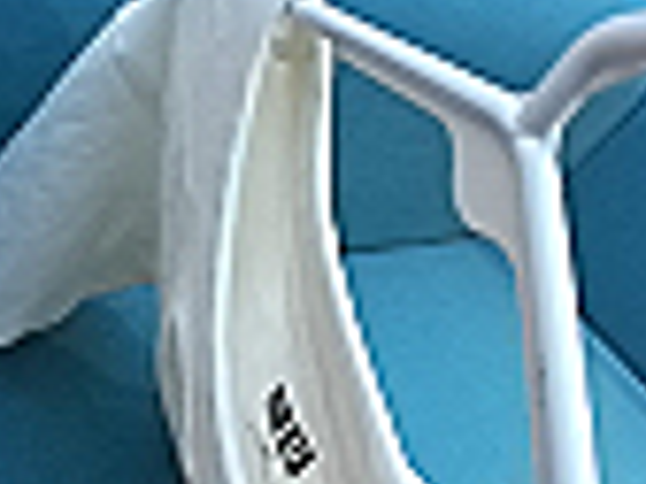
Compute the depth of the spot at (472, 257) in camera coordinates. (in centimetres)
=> 83.7 centimetres.
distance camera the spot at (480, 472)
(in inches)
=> 26.2 inches.
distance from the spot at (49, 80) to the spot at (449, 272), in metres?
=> 0.518 metres.
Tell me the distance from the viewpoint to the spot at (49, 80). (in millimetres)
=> 389 millimetres.
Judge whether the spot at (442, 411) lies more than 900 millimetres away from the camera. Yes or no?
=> No.
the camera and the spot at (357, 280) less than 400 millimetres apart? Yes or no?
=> No.
